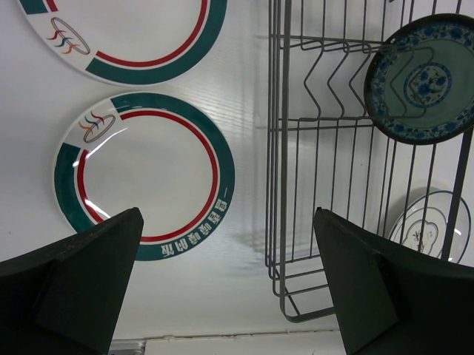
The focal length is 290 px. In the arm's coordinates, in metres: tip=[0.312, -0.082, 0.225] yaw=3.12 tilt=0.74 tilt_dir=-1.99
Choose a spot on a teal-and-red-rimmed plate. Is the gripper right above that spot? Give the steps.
Teal-and-red-rimmed plate: pixel (145, 151)
Spot straight below the gripper: (174, 160)
Gap right in the image ≈ -0.032 m
Gap up in the image ≈ 0.012 m
Image right, in the arm's axes = (cos(yaw), sin(yaw)) = (cos(3.12), sin(3.12)) = (-1.000, 0.022)
Image up, in the arm's axes = (-sin(yaw), cos(yaw)) = (-0.022, -1.000)
Move = gap right · image right + gap up · image up = -0.032 · (-1.000, 0.022) + 0.012 · (-0.022, -1.000) = (0.032, -0.013) m
Goal = tip + move = (0.312, -0.082) + (0.032, -0.013) = (0.344, -0.095) m
Length of the move = √(0.032² + (-0.013)²) = 0.035 m
Lined up (within 0.02 m)? 0.035 ≥ 0.02, so no
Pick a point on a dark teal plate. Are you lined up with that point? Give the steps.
Dark teal plate: pixel (420, 79)
Spot straight below the gripper: (174, 160)
Gap right in the image ≈ 0.302 m
Gap up in the image ≈ 0.096 m
Image right, in the arm's axes = (cos(yaw), sin(yaw)) = (cos(3.12), sin(3.12)) = (-1.000, 0.022)
Image up, in the arm's axes = (-sin(yaw), cos(yaw)) = (-0.022, -1.000)
Move = gap right · image right + gap up · image up = 0.302 · (-1.000, 0.022) + 0.096 · (-0.022, -1.000) = (-0.304, -0.089) m
Goal = tip + move = (0.312, -0.082) + (-0.304, -0.089) = (0.008, -0.171) m
Length of the move = √((-0.304)² + (-0.089)²) = 0.317 m
Lined up (within 0.02 m)? 0.317 ≥ 0.02, so no
